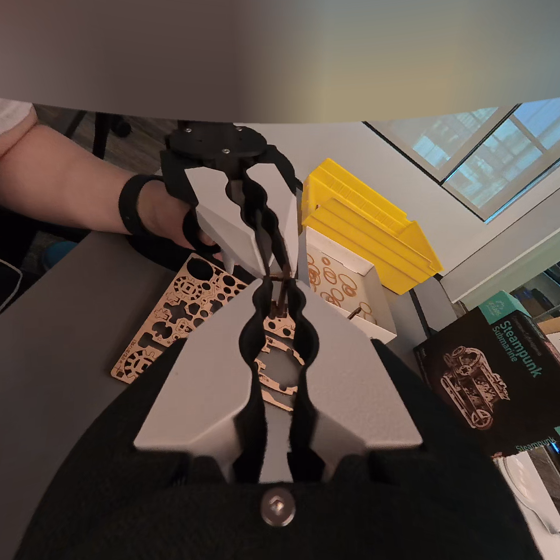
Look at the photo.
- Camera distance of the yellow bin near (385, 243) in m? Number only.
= 0.559
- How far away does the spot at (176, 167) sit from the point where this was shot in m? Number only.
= 0.204
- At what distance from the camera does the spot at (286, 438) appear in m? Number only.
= 0.275
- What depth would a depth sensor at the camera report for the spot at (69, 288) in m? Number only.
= 0.264
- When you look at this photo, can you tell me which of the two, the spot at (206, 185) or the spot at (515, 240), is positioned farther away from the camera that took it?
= spot at (515, 240)
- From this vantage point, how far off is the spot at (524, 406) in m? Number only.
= 0.334
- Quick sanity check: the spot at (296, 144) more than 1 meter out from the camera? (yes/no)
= yes
